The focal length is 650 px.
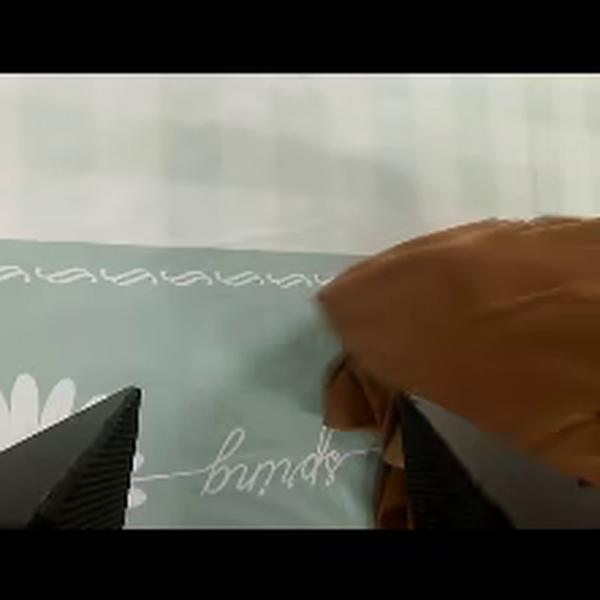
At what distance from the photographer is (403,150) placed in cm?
47.9

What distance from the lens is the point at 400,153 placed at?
47.7 centimetres

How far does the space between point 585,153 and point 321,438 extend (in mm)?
362

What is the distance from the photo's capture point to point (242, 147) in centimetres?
41.3

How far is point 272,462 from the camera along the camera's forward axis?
15.52 inches

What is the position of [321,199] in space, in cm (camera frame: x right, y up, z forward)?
(1.4, 6.7, 43.8)

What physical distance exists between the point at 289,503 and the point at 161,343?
0.412 feet

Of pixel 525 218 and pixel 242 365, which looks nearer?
pixel 242 365

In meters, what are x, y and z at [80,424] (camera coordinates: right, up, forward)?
(-0.034, -0.019, 0.100)

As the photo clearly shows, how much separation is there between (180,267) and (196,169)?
0.062m

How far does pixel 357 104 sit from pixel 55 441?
1.345 feet

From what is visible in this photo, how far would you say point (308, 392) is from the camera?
16.28 inches

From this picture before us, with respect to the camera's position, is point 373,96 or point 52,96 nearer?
point 52,96

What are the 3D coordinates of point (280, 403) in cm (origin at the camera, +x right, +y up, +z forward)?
(-1.2, -6.4, 40.3)

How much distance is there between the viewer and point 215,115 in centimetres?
40.7

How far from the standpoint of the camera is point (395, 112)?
0.480m

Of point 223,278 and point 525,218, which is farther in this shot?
point 525,218

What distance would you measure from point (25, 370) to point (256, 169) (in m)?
0.185

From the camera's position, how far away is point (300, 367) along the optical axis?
1.354ft

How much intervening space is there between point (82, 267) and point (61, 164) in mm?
58

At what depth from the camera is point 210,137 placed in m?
0.403
